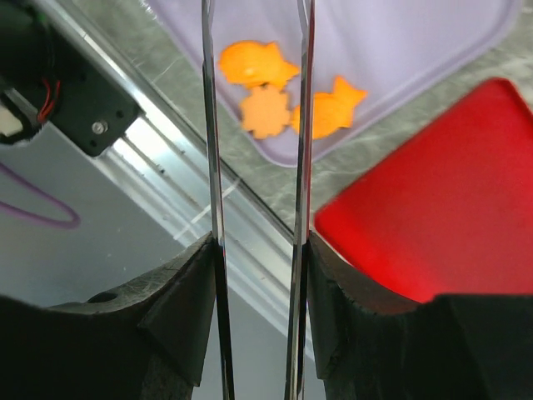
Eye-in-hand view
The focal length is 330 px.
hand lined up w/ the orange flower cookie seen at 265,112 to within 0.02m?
No.
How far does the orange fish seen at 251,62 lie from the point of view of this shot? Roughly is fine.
0.25m.
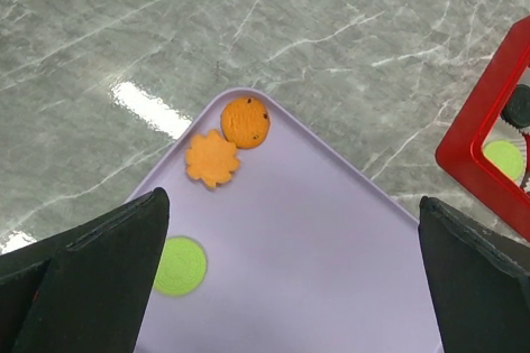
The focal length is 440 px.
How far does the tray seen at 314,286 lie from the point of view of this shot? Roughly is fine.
0.37m.
